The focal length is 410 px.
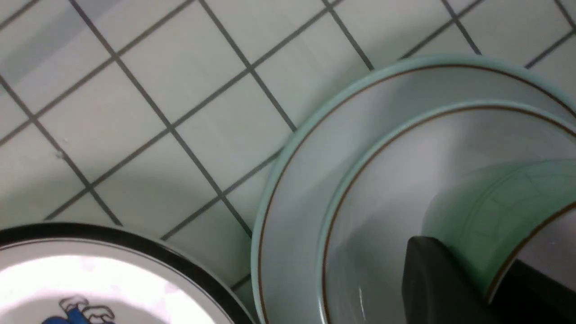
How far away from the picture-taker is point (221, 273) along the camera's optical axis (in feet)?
0.641

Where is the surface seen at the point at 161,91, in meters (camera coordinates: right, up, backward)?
(-0.059, 0.035, -0.188)

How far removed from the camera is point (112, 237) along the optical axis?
0.168 meters

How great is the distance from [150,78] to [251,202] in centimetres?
7.4

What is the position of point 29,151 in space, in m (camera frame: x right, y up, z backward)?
(-0.117, 0.007, -0.184)

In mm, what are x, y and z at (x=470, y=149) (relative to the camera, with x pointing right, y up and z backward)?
(85, 8, -191)

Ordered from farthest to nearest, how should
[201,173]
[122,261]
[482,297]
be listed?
[201,173], [122,261], [482,297]

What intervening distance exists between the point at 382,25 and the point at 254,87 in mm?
68

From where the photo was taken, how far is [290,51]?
0.633 ft

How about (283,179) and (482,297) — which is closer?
(482,297)

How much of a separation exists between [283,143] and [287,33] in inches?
2.04

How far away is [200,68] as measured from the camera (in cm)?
18.9

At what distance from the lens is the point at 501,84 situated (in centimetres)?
18.7

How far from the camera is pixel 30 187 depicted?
0.185 m

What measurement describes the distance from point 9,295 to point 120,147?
0.078m

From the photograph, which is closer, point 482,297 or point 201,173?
point 482,297

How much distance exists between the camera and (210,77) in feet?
0.623

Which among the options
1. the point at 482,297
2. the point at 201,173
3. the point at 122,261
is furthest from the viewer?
the point at 201,173

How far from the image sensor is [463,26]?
0.658ft

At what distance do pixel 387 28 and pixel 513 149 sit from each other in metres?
0.082

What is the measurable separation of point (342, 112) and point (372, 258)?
0.234ft

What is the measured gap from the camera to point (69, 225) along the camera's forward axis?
0.169 metres
